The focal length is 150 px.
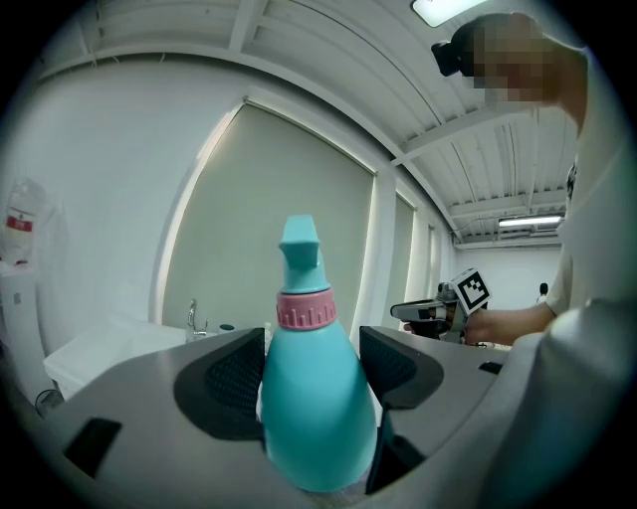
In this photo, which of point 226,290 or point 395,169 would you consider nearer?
point 226,290

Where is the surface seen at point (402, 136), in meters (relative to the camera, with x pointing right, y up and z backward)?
(0.915, 1.273, -1.248)

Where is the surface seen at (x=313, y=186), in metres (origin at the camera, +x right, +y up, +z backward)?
(-0.039, 0.550, -1.153)

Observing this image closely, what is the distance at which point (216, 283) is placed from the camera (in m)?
0.794

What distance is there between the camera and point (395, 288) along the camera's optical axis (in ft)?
5.510

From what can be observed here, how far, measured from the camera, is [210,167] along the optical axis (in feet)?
2.517

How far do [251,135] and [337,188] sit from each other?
832 mm

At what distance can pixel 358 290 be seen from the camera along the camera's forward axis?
1387 millimetres

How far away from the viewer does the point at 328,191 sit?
1232mm

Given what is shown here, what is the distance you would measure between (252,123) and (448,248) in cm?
364.9

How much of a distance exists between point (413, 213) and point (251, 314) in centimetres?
239.1

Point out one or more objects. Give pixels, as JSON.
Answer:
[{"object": "bottle", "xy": [313, 408]}]

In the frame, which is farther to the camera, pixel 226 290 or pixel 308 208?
pixel 308 208

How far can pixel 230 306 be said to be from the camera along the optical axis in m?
0.829

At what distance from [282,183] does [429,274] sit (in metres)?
2.602

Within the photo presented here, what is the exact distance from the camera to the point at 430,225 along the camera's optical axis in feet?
7.468

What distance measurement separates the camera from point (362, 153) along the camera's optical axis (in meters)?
1.314

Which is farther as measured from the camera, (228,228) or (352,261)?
(352,261)
